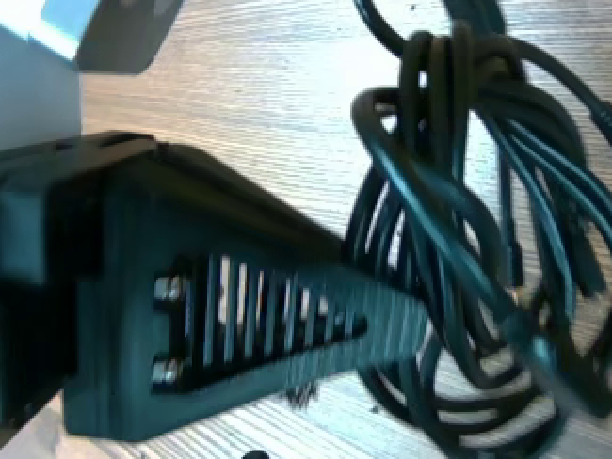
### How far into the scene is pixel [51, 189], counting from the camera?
119 mm

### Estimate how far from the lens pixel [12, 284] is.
122 mm

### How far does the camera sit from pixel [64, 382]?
146 mm

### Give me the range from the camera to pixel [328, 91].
354 mm

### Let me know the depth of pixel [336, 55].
350 mm

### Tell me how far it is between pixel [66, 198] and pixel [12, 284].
19 mm

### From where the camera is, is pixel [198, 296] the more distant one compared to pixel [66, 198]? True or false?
true

